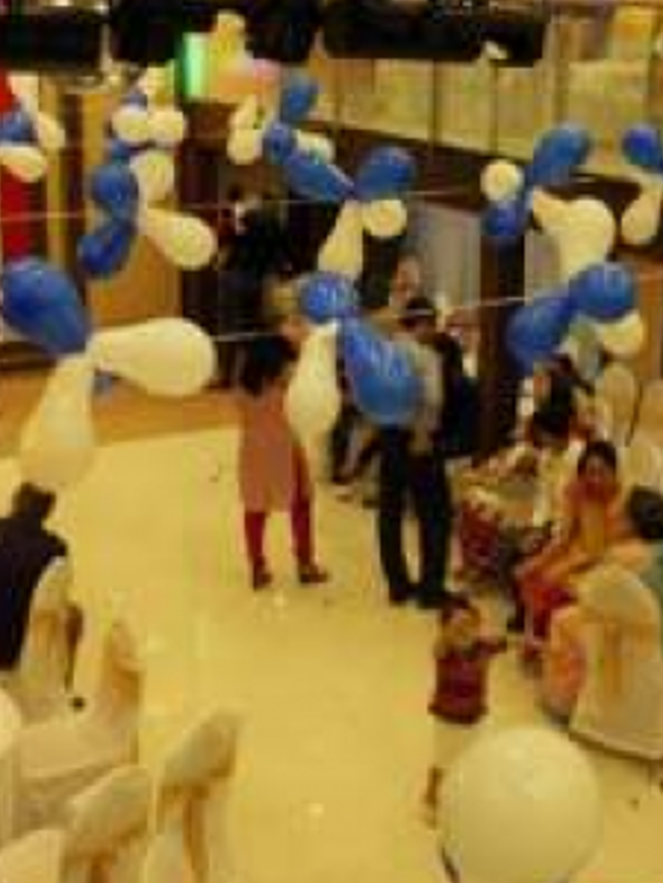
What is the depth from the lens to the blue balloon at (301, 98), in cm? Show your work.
Edge pixels: (298, 70), (298, 125)
Physical size across the line of sight ≈ 33.5 cm
Size in pixels = 125 - 70 = 55 px
Focal length ≈ 1450 px
Distance = focal length · physical size / size in pixels = 1450 · 33.5 / 55 = 883.2 cm
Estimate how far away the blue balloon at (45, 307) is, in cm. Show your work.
Edge pixels: (45, 260), (46, 354)
Physical size across the line of sight ≈ 22.3 cm
Size in pixels = √((46 - 45)² + (354 - 260)²) = 94 px
Distance = focal length · physical size / size in pixels = 1450 · 22.3 / 94 = 344.0 cm
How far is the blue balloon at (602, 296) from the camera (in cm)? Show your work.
Edge pixels: (569, 292), (636, 292)
Physical size across the line of sight ≈ 23.0 cm
Size in pixels = 636 - 569 = 67 px
Distance = focal length · physical size / size in pixels = 1450 · 23.0 / 67 = 497.8 cm
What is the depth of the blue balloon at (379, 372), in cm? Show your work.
Edge pixels: (356, 317), (384, 427)
Physical size across the line of sight ≈ 31.0 cm
Size in pixels = √((384 - 356)² + (427 - 317)²) = 114 px
Distance = focal length · physical size / size in pixels = 1450 · 31.0 / 114 = 394.3 cm
